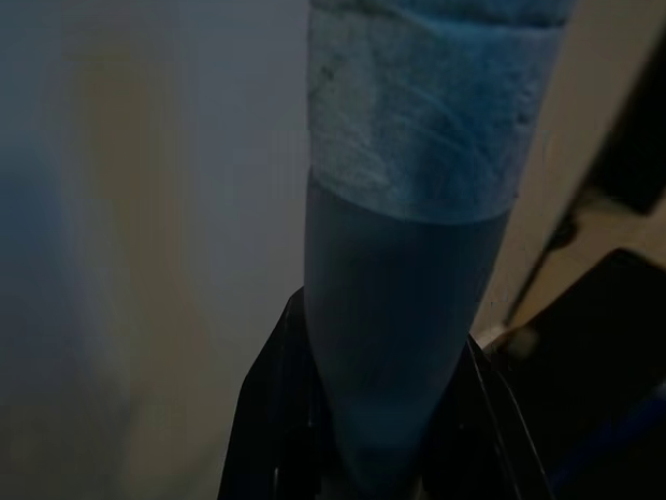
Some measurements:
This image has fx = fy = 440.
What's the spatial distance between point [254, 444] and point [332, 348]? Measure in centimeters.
1.8cm.

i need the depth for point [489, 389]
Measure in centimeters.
6.9cm.

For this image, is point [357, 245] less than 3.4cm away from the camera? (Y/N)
N.

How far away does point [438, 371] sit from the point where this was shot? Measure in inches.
2.5in.

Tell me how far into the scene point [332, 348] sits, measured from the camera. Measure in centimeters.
6.1cm.

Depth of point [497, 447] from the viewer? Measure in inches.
2.4in.

